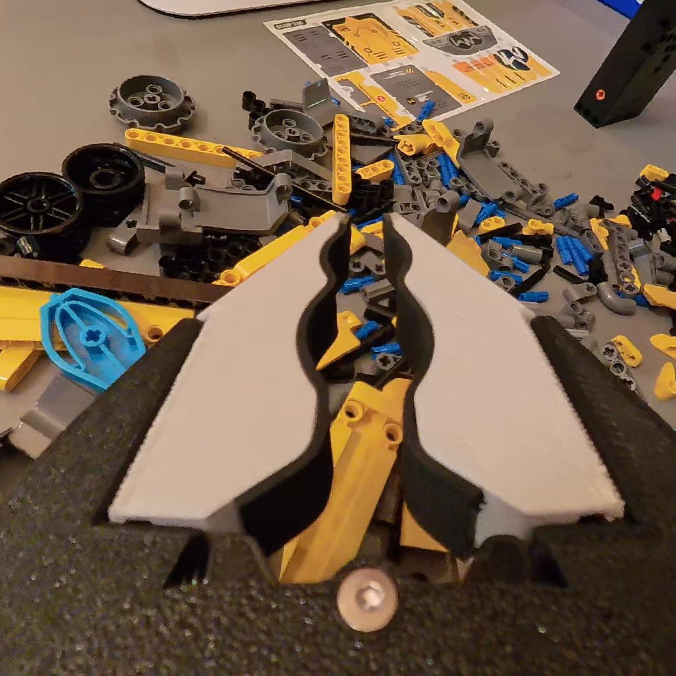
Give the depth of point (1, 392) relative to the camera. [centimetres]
18.1 centimetres.

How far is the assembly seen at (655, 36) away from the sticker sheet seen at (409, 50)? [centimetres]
15.9 centimetres.

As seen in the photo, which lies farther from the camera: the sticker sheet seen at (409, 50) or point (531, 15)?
Point (531, 15).

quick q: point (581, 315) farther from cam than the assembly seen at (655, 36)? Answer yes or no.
No.

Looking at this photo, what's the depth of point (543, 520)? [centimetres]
6.5 centimetres.

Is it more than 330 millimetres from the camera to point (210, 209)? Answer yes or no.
No.

